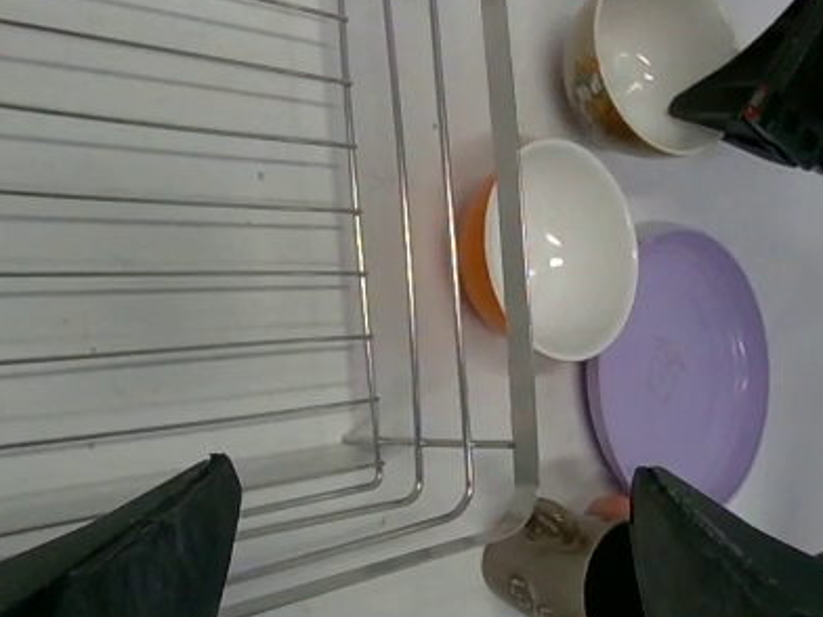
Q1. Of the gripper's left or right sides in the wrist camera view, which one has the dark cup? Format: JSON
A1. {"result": "right"}

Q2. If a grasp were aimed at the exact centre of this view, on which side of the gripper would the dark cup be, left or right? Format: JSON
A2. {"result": "right"}

